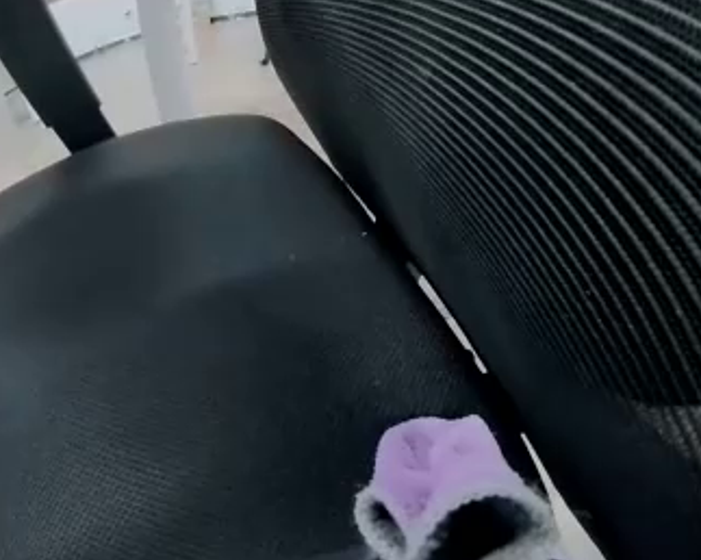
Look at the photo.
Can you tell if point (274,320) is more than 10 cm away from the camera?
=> Yes.
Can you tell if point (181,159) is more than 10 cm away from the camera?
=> Yes.
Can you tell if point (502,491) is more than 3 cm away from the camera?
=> Yes.
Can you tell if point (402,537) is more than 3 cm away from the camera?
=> Yes.
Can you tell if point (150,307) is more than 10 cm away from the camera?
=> Yes.
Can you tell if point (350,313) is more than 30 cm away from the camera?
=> No.
